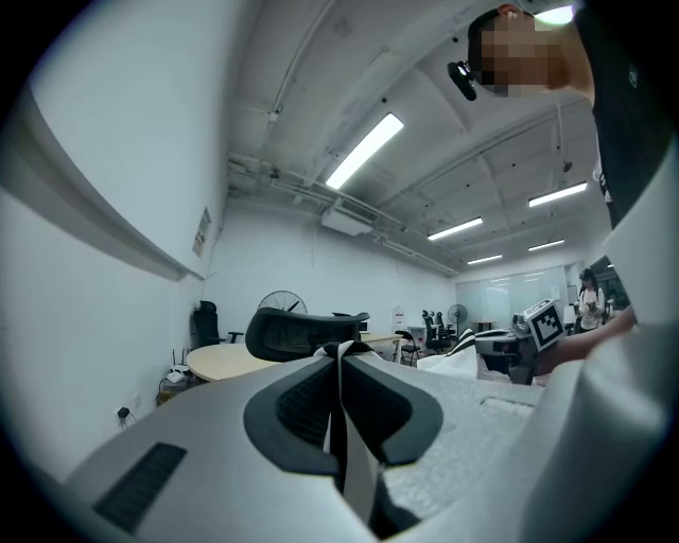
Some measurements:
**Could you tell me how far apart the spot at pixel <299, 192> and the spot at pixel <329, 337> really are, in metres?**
2.907 m

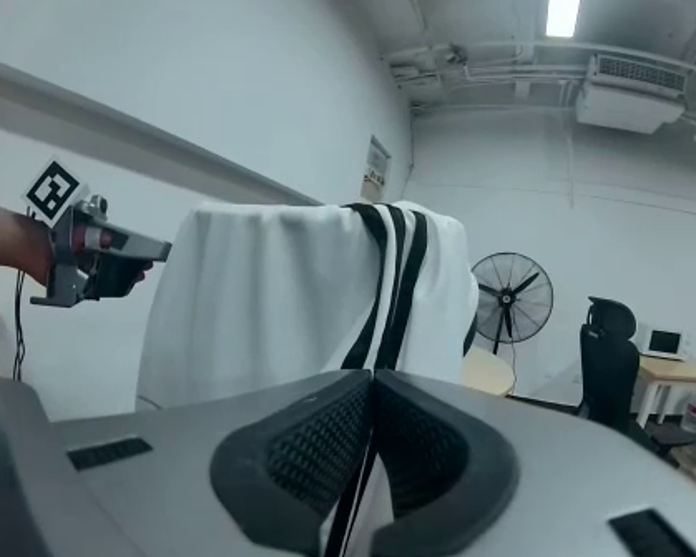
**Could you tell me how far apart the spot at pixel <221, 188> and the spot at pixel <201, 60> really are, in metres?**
0.592 m

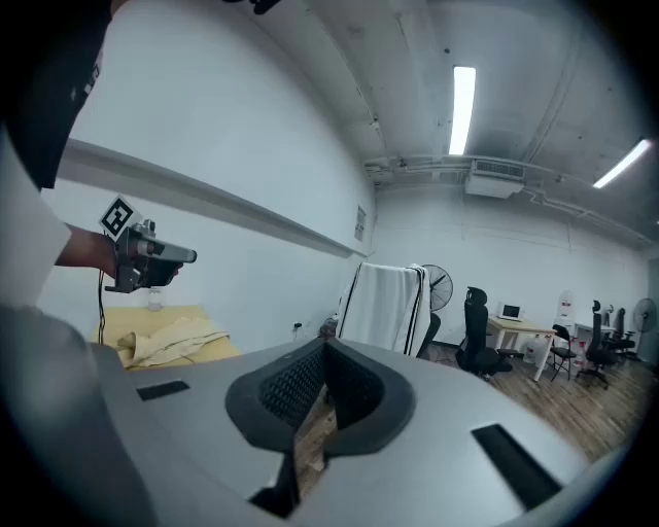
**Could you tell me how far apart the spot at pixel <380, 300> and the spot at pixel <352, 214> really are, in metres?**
1.951 m

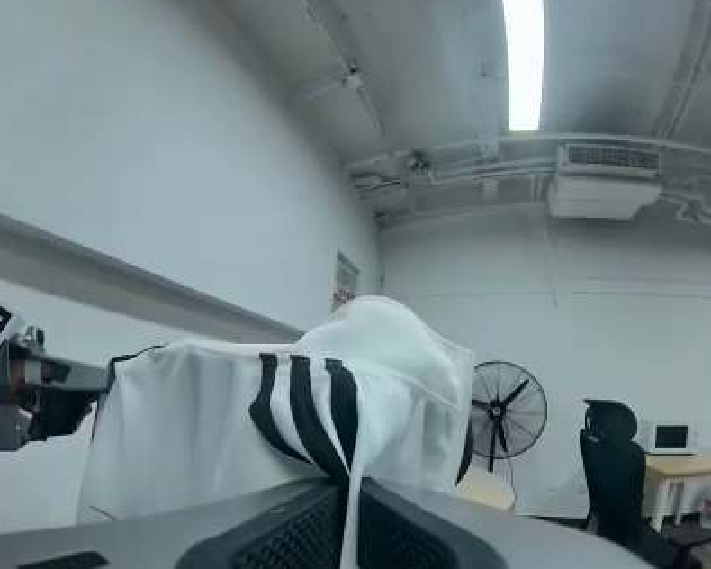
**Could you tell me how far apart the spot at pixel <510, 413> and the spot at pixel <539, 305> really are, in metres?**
1.094 m

